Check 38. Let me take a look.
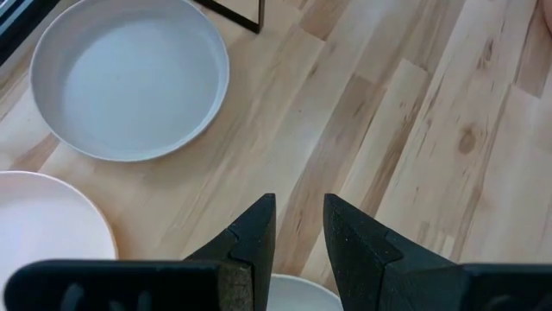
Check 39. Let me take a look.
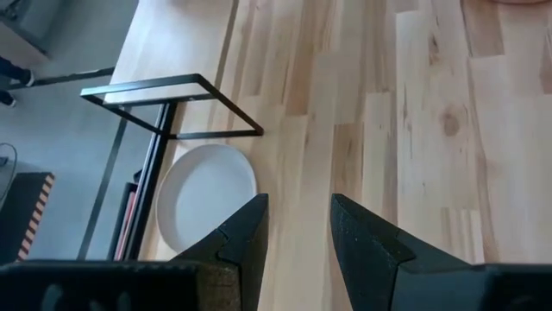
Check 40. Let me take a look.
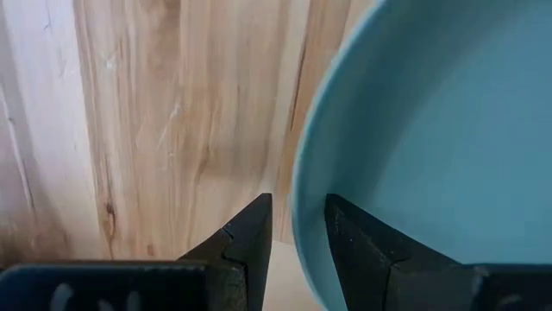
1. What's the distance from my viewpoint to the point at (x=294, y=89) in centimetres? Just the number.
10.0
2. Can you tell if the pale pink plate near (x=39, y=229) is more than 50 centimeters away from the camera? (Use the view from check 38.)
no
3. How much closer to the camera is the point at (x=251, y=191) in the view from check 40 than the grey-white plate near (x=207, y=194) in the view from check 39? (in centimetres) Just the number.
34.5
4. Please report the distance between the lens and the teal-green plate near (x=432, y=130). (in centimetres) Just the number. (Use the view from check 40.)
9.5
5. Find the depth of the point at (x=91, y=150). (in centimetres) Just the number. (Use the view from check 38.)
26.2
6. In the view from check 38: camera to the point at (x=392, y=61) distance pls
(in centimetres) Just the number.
33.1
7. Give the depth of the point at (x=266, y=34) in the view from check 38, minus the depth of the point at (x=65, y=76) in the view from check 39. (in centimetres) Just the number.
-223.2
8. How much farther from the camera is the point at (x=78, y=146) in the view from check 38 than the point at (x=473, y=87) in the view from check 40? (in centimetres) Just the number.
17.1
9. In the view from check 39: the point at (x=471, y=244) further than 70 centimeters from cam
no
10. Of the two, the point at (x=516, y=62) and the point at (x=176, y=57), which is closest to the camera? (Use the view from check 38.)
point at (x=176, y=57)
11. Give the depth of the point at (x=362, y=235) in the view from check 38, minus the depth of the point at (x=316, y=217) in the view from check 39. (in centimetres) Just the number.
-31.7
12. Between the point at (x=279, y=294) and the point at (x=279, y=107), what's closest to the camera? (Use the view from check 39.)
point at (x=279, y=294)
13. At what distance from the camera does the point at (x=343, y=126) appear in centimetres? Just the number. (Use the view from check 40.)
9.5
